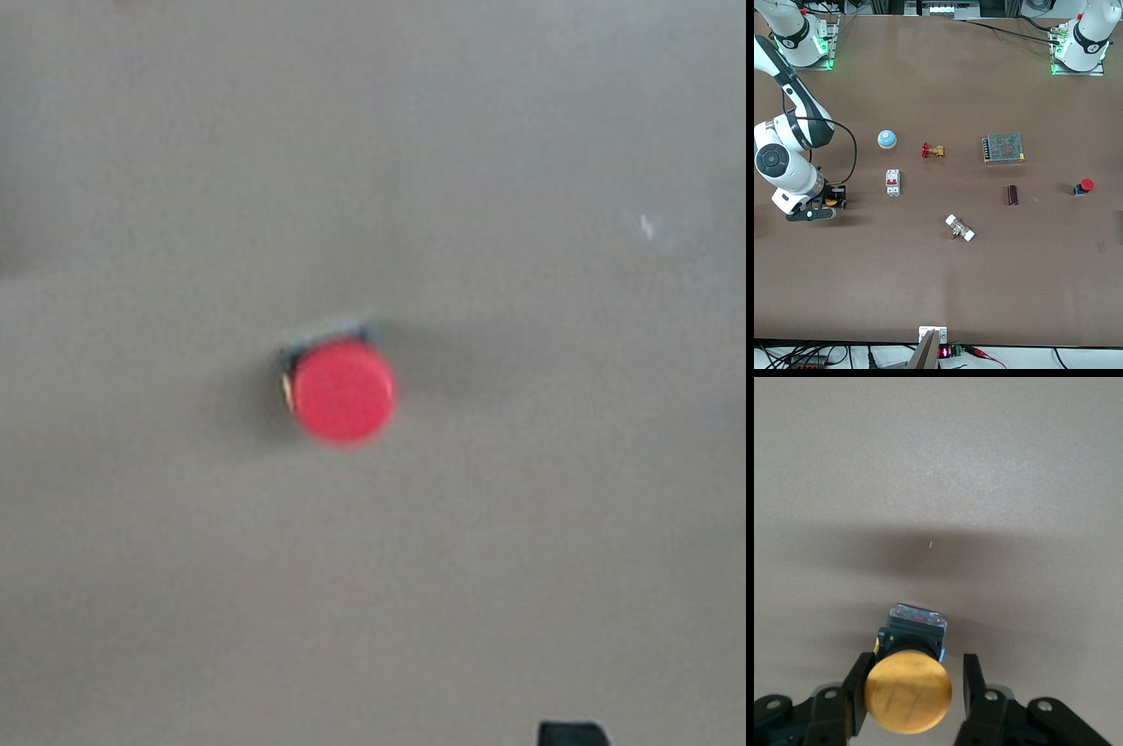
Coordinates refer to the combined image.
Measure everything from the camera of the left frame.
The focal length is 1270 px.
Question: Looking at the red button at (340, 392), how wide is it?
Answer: 4.0cm

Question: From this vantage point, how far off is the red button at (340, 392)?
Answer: 47.3cm

